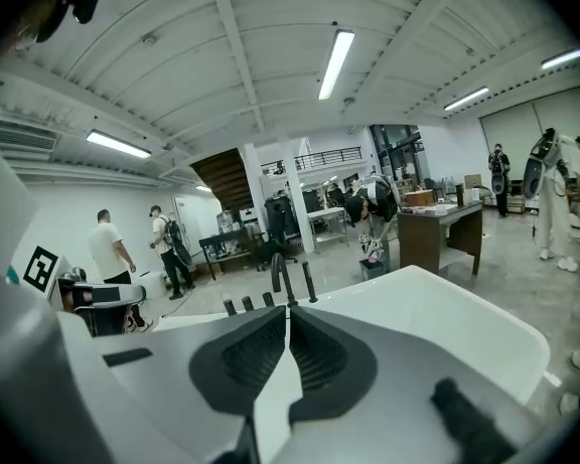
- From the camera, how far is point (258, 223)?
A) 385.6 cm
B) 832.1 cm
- A)
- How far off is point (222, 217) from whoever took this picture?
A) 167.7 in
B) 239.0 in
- A)
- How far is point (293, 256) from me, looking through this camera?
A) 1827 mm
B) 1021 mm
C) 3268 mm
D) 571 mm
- C)
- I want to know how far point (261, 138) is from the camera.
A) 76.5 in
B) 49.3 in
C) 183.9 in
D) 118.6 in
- D)
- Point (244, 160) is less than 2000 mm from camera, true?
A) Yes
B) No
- B)
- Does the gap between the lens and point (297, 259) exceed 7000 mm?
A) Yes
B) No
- B)
